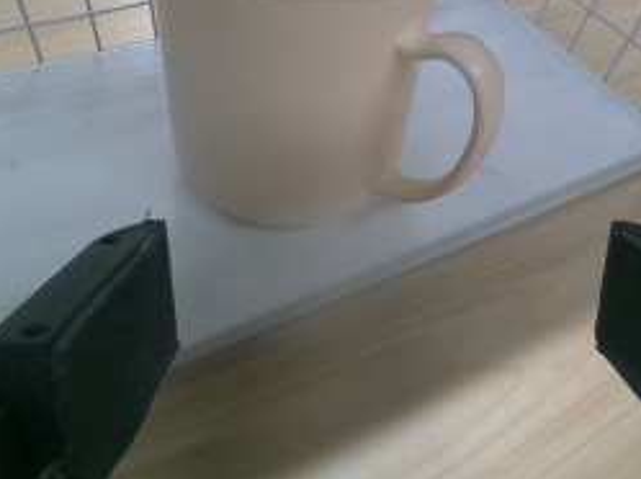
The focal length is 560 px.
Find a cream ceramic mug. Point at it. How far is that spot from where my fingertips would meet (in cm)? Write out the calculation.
Where the fingertips would meet: pixel (377, 253), depth ≈ 11.4 cm
Cream ceramic mug: pixel (299, 63), depth ≈ 13.9 cm
Ahead = object depth - fingertip depth = 13.9 - 11.4 = 2.5 cm
Right of the fingertips ≈ -1.7 cm
Down from the fingertips ≈ -4.6 cm
Distance = sqrt(ahead^2 + right^2 + down^2) = sqrt(2.5^2 + (-1.7)^2 + (-4.6)^2) = 5.5 cm
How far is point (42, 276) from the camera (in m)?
0.18
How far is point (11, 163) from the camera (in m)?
0.20
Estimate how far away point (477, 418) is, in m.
0.18
